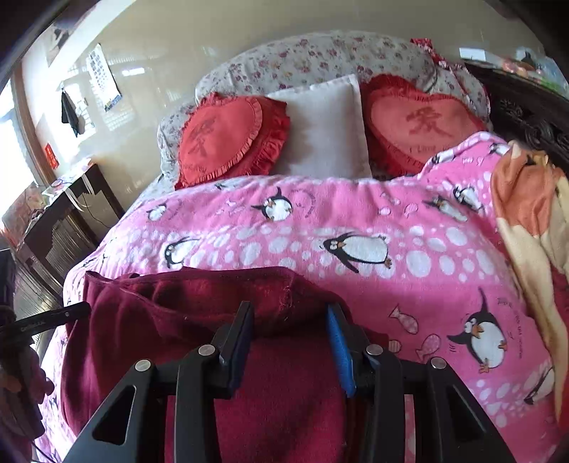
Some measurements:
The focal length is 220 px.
Estimate how far from the lens the blanket at x=409, y=227 is. Tell me briefly.
Answer:
It's about 17.1 cm away.
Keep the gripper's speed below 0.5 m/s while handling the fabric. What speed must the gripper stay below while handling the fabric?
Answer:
0.5 m/s
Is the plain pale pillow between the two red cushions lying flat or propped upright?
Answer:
Propped upright
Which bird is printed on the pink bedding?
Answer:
Penguin
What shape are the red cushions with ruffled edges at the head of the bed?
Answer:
Heart
